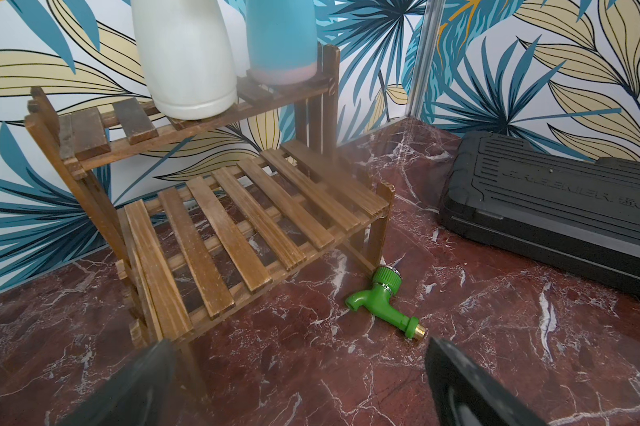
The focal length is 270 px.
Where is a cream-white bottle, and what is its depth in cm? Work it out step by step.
Position in the image: (184, 50)
Edge pixels: (137, 43), (224, 26)
Size in pixels = √((224 − 137)² + (43 − 26)²) = 89 px
Actual size ≈ 7.3 cm
Depth = focal length × actual size / size in pixels = 270 × 7.3 / 89 = 22.1 cm
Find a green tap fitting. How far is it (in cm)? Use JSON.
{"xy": [373, 298], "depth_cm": 39.0}
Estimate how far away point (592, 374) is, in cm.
33.1
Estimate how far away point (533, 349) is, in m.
0.35
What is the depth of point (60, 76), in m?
0.39
